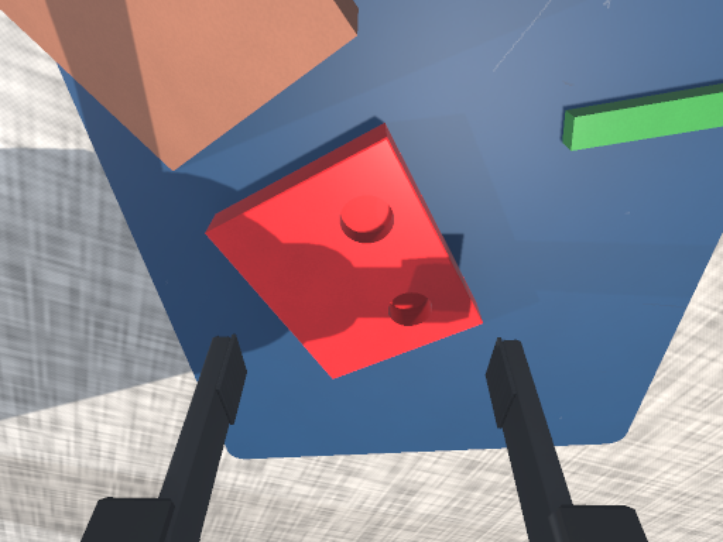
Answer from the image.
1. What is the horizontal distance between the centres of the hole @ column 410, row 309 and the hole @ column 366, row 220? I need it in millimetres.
43
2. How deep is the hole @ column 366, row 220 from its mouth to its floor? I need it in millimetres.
7
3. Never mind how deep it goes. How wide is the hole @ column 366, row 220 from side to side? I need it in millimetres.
18
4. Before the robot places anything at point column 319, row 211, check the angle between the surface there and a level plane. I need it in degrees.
0
